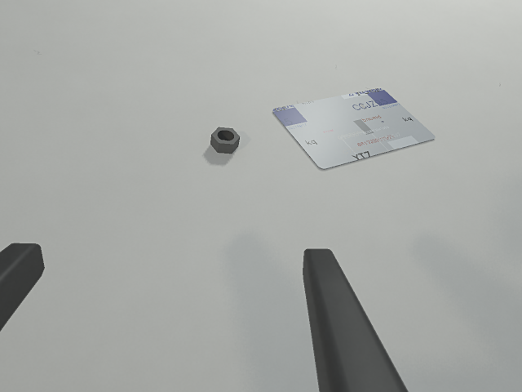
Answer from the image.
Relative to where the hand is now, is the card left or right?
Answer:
Going by the photo, right.
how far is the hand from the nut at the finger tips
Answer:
My estimate: 5.5 in.
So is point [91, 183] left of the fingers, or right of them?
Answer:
From what I can see, left.
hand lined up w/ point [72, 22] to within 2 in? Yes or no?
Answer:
no
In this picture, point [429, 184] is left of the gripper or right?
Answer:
Right.
